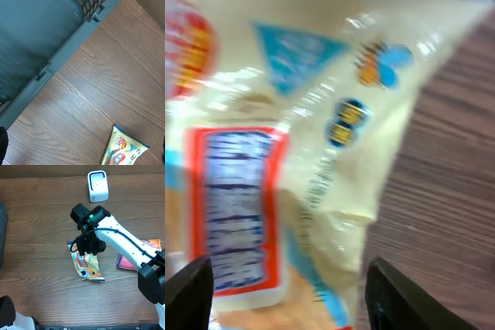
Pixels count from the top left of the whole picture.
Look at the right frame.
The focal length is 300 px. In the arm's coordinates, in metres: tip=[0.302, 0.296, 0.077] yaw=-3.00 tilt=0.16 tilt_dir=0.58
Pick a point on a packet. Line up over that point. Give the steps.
Packet: at (271, 157)
Going straight down, the gripper lands at: (303, 189)
Gap right in the picture ≈ -0.015 m
Gap up in the picture ≈ 0.016 m
Picture right, in the arm's axes = (cos(yaw), sin(yaw)) = (cos(-3.00), sin(-3.00)) = (-0.990, -0.141)
Picture up, in the arm's axes = (-sin(yaw), cos(yaw)) = (0.141, -0.990)
Move = gap right × picture right + gap up × picture up = -0.015 × (-0.990, -0.141) + 0.016 × (0.141, -0.990) = (0.017, -0.014) m
Goal = tip + move = (0.302, 0.296) + (0.017, -0.014) = (0.319, 0.282) m
Distance to move = √(0.017² + (-0.014)²) = 0.022 m
Lined up already (within 0.02 m)? 0.022 ≥ 0.02, so no
